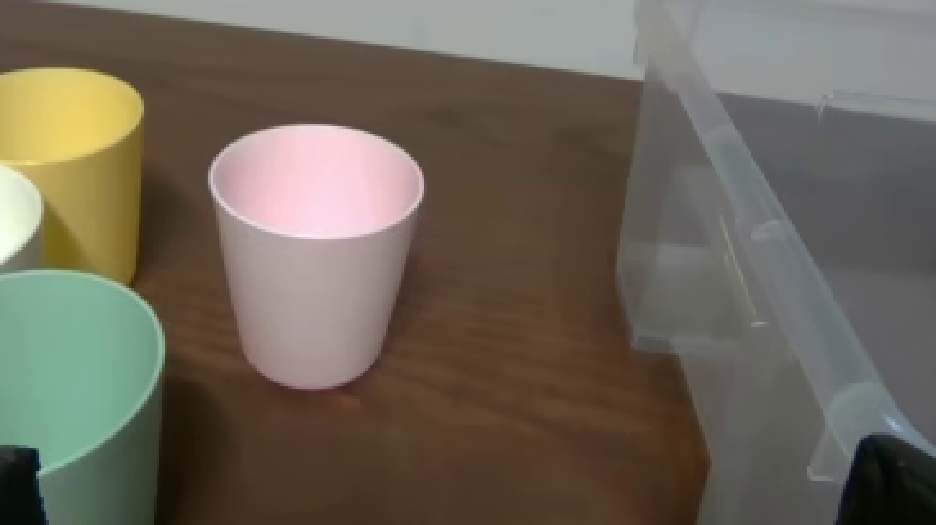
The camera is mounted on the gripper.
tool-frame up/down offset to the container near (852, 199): down by 110 millimetres
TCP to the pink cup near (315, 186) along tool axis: 237 millimetres
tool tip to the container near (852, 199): 373 millimetres
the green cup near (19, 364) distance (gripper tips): 202 millimetres
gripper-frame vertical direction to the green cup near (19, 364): down
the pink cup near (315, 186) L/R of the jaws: left
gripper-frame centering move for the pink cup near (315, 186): left by 46 millimetres; down by 77 millimetres
